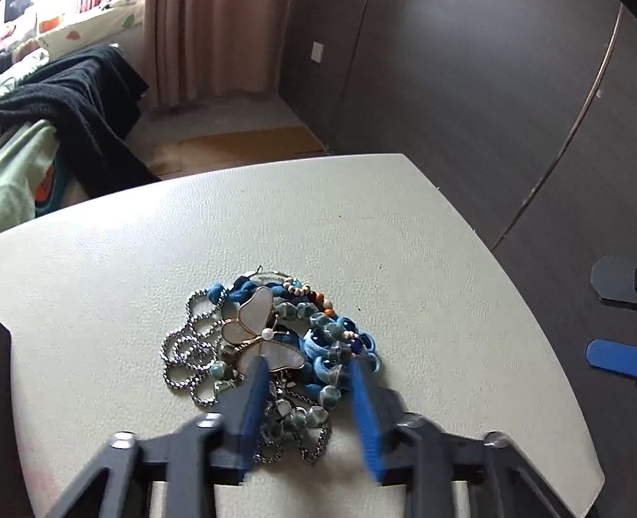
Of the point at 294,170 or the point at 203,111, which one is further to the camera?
the point at 203,111

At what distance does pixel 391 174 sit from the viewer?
0.25 meters

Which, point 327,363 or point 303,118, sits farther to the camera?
point 303,118

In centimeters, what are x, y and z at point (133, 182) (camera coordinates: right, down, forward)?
(-46.7, -20.7, 62.9)

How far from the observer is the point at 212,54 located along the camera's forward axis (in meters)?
1.10

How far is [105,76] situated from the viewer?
60.7 cm

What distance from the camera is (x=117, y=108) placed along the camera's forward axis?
0.71m

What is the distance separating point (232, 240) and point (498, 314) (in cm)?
18.4

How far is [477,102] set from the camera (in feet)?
1.62

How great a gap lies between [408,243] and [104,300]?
7.83 inches

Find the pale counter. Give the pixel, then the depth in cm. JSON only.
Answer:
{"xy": [425, 262], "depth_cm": 19.2}

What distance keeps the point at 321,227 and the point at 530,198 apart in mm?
485

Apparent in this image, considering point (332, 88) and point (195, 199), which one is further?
point (332, 88)

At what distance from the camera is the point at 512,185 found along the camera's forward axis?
47.8 cm

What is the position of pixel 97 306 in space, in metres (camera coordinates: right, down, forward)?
(-0.126, 0.024, 0.132)

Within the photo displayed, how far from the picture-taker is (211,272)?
16.1 cm

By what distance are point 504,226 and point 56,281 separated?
2.216 feet

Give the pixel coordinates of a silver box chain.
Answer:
(184, 353)

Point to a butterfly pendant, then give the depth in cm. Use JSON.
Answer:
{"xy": [260, 334], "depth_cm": 12.3}

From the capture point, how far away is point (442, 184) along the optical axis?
0.66m
